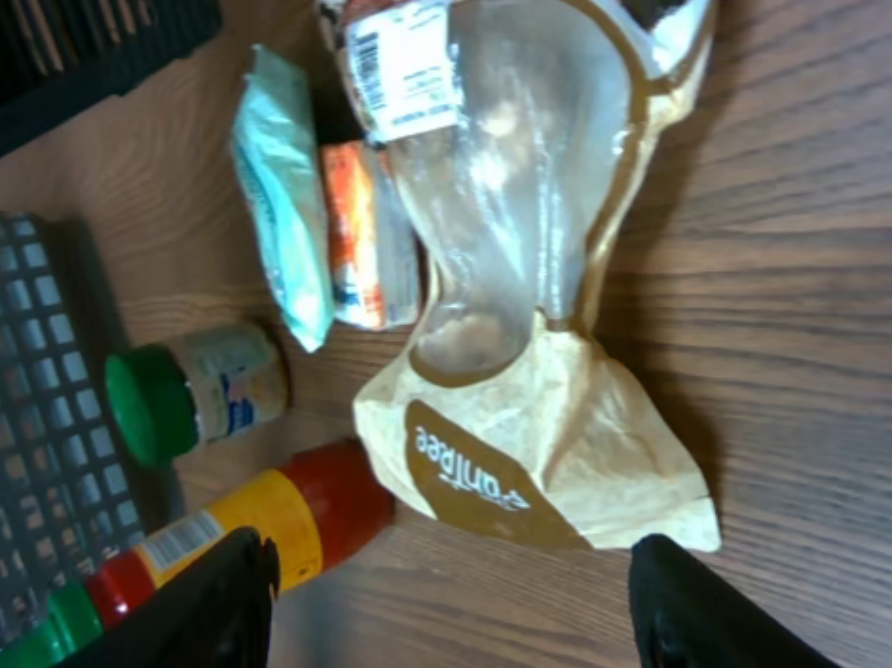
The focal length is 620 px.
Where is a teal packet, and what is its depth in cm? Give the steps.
Position in the image: (272, 128)
Endpoints: (258, 45), (304, 348)
Apparent size = sqrt((304 - 258)**2 + (348 - 45)**2) = 306 px
Physical size ~ 12.2 cm
Distance from the camera = focal length * physical size / apparent size = 620 * 12.2 / 306 = 24.7 cm
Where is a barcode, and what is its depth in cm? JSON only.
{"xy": [196, 530], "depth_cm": 27.4}
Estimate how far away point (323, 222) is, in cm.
25.3
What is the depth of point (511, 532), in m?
0.20
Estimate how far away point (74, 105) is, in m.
0.16
